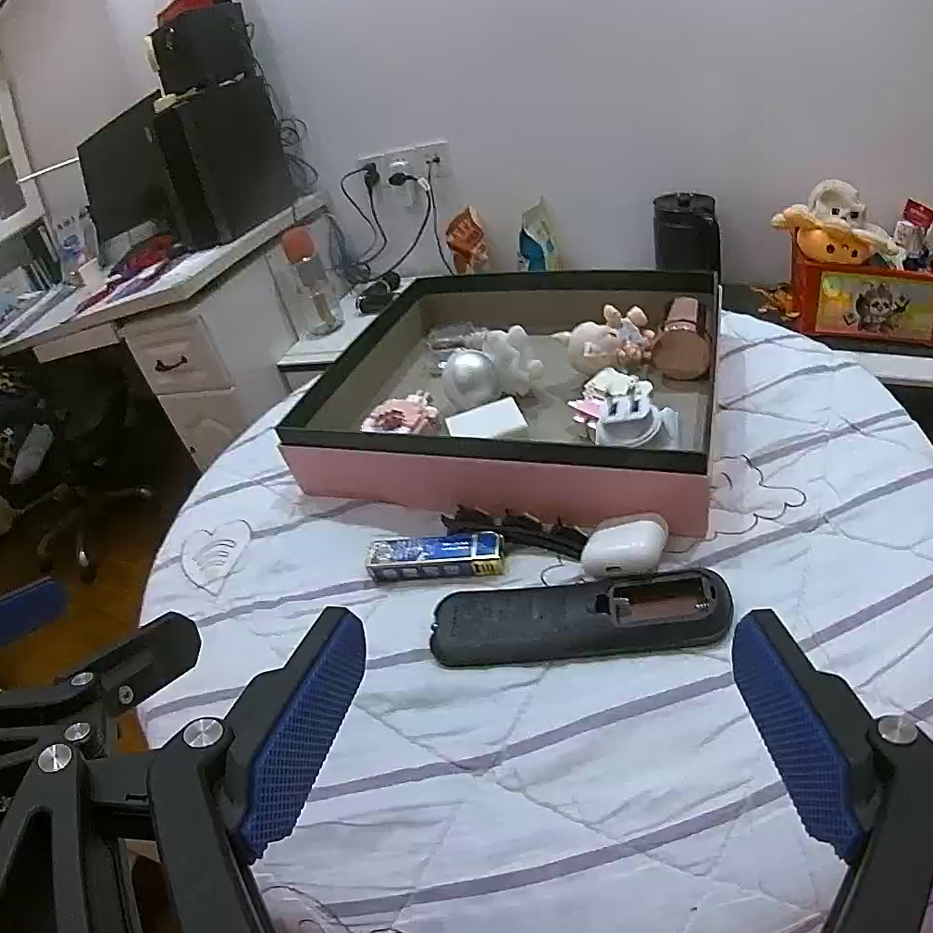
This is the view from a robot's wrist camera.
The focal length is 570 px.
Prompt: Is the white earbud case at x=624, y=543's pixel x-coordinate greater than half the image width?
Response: Yes.

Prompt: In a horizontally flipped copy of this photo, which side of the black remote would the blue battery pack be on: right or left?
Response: Right.

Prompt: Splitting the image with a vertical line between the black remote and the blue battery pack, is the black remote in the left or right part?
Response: Right.

